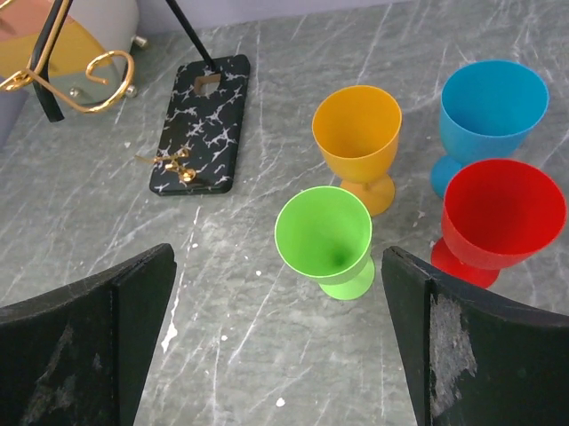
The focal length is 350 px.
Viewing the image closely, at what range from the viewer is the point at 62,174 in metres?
0.649

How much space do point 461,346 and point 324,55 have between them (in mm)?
587

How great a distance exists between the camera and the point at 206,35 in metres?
0.686

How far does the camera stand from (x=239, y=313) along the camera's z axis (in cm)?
46.2

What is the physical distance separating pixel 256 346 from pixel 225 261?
4.90 inches

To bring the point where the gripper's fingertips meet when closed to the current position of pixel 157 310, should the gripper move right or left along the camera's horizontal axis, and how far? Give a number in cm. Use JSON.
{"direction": "left", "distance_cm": 4.7}

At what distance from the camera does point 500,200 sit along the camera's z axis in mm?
319

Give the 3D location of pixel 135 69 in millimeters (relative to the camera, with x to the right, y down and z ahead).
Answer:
(-317, -287, 706)

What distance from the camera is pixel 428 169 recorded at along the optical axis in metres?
0.467

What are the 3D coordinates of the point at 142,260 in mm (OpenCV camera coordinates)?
(-55, 18, 128)

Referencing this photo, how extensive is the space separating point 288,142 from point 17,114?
66.7 cm

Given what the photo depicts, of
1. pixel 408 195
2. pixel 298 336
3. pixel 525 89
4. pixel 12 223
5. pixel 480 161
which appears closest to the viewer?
pixel 480 161

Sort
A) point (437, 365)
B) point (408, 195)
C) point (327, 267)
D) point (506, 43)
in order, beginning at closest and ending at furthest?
1. point (437, 365)
2. point (327, 267)
3. point (408, 195)
4. point (506, 43)

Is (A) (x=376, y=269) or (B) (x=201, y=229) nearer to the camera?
(A) (x=376, y=269)

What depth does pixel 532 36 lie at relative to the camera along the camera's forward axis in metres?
0.500

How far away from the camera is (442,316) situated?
0.090 meters

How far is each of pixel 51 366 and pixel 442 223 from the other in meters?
0.295

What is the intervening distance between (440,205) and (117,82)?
57.8 cm

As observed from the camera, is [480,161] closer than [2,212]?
Yes

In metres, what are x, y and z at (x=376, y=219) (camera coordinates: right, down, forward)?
(0.112, 0.012, 0.460)

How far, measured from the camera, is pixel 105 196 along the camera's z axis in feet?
1.971

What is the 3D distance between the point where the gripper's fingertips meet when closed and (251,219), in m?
0.364

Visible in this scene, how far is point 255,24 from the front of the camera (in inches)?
26.04

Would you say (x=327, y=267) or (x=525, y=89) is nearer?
(x=525, y=89)

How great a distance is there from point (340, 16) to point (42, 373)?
67.3 centimetres

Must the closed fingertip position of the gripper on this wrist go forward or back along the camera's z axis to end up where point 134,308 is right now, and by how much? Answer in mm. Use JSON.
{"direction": "back", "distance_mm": 37}

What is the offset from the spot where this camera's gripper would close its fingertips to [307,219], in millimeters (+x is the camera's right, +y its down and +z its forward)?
(19, -8, 206)
